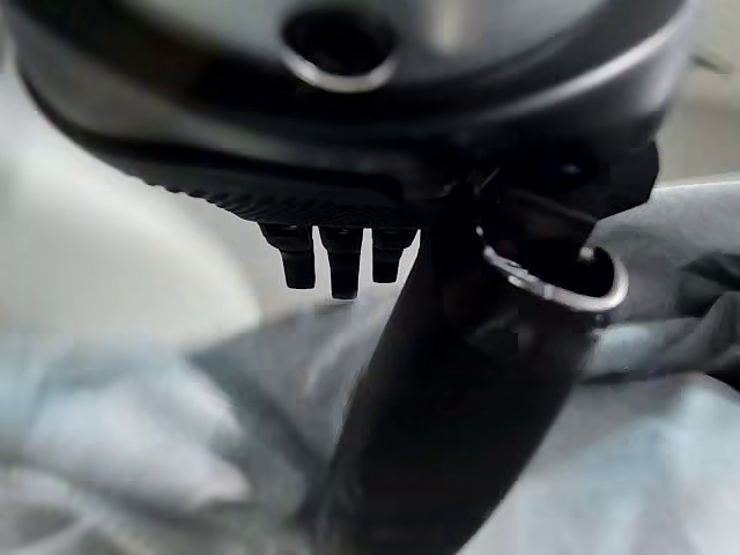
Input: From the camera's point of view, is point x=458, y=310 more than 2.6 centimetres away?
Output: Yep.
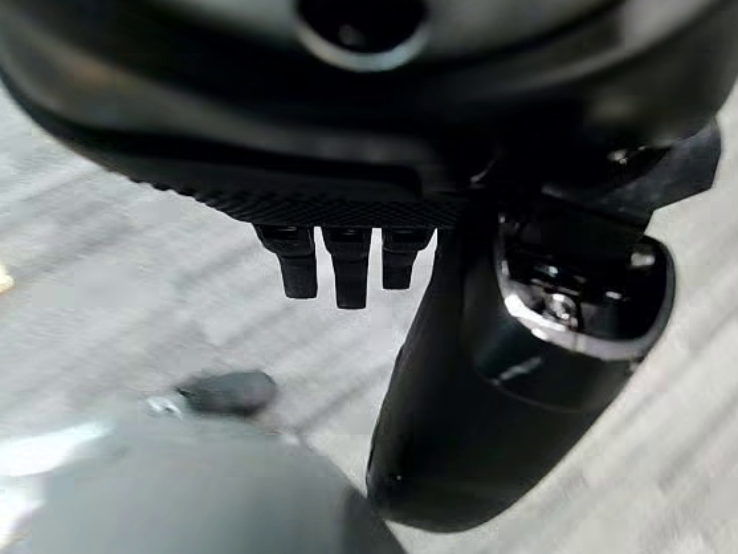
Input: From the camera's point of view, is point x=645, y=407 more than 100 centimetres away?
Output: Nope.
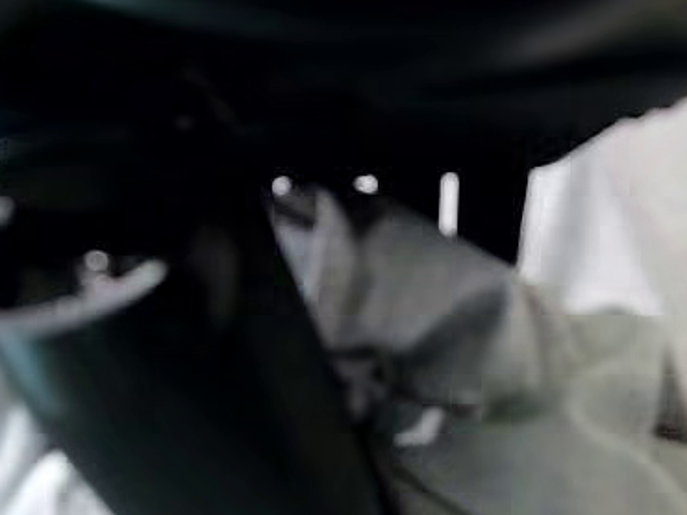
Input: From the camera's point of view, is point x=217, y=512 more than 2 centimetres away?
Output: Yep.
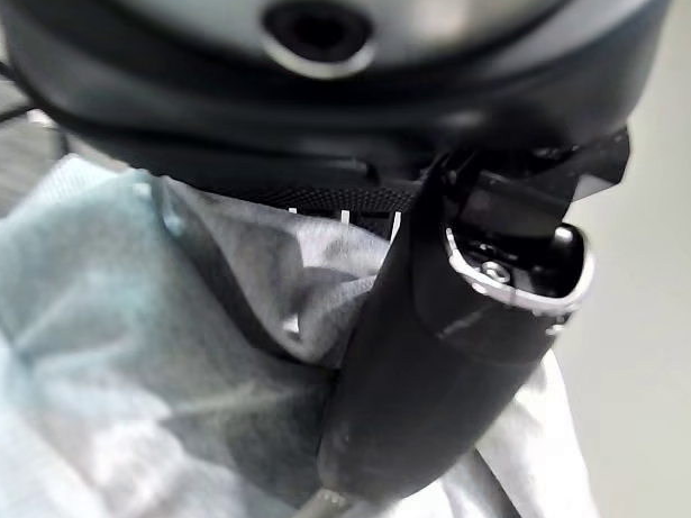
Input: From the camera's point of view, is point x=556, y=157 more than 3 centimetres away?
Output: Yep.
